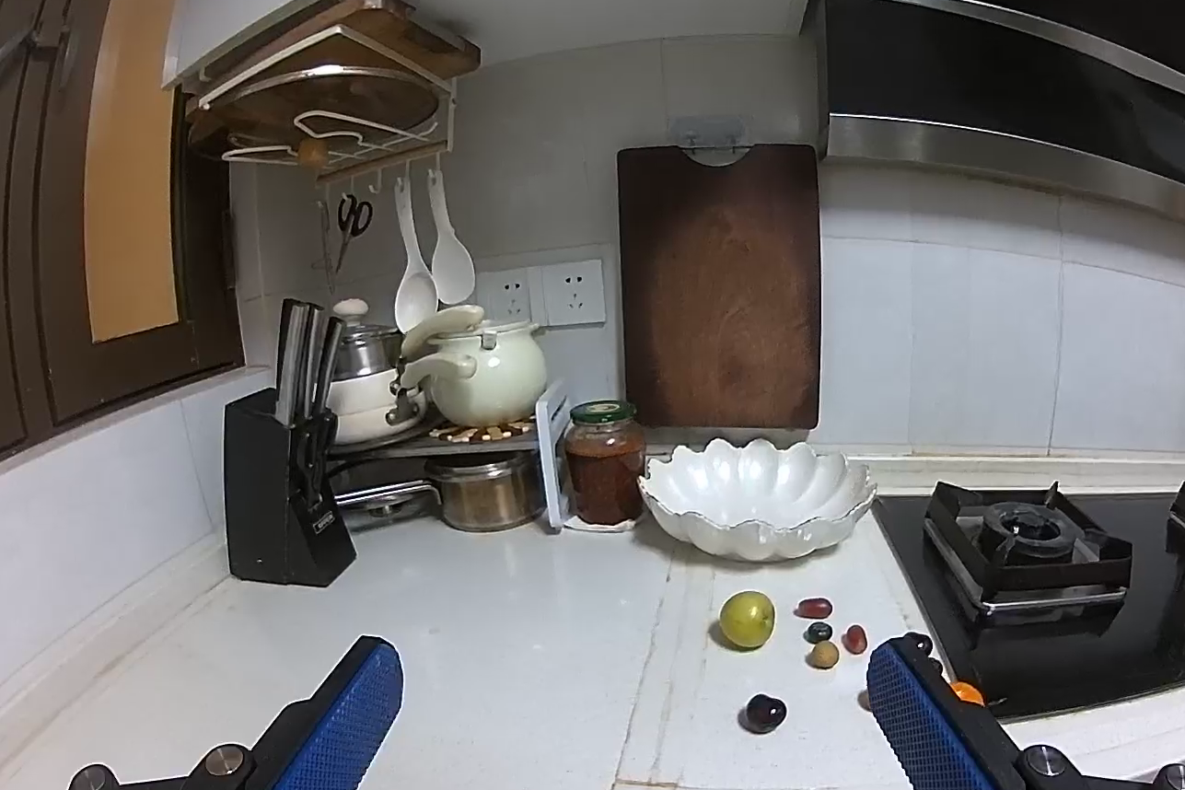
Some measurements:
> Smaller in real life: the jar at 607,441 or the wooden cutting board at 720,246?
the jar
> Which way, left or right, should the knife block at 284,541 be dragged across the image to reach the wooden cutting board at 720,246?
right
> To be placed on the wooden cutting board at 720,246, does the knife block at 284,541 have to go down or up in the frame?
up
